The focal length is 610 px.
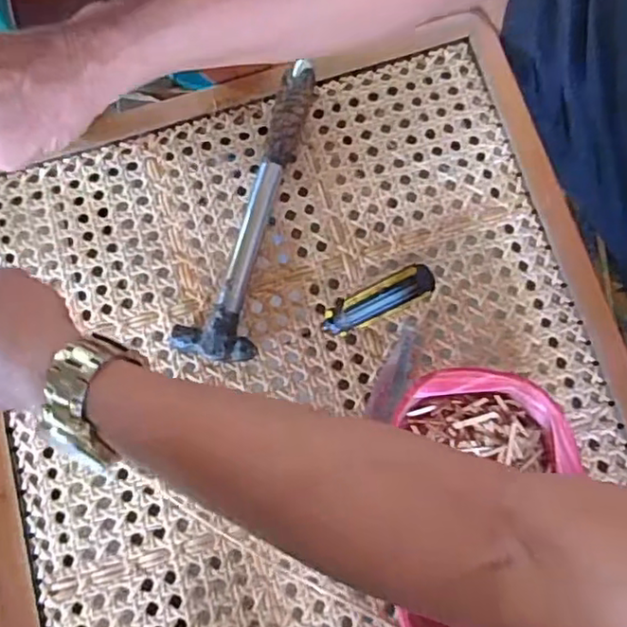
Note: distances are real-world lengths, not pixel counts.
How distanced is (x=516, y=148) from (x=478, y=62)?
8.0 cm

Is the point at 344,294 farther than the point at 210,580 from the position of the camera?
Yes

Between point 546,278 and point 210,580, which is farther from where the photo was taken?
point 546,278

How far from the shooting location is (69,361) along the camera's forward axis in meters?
0.29

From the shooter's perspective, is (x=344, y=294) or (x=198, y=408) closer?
(x=198, y=408)

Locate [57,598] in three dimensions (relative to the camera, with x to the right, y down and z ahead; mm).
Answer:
(-171, 190, 406)

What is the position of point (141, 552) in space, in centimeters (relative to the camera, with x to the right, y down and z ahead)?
(-11.7, 16.3, 41.3)

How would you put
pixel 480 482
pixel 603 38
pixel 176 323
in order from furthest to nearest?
1. pixel 603 38
2. pixel 176 323
3. pixel 480 482

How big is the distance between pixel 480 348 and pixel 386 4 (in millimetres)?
238

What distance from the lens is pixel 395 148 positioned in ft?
1.56

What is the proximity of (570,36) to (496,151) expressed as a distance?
0.12 metres

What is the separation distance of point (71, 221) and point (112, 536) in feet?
0.77

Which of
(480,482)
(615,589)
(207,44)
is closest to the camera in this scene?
(615,589)

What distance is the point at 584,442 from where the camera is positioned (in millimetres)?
428

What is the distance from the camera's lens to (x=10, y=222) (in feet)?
1.54

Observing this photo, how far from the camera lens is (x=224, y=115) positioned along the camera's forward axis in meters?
0.49

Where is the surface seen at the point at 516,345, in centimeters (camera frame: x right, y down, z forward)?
(14.8, 2.3, 44.2)

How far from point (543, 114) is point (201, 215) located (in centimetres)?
30.4

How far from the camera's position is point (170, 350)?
445 mm

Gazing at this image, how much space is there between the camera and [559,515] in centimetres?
23.8

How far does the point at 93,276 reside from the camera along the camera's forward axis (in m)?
0.46

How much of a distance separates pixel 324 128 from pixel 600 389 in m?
0.29

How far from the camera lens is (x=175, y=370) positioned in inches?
17.45
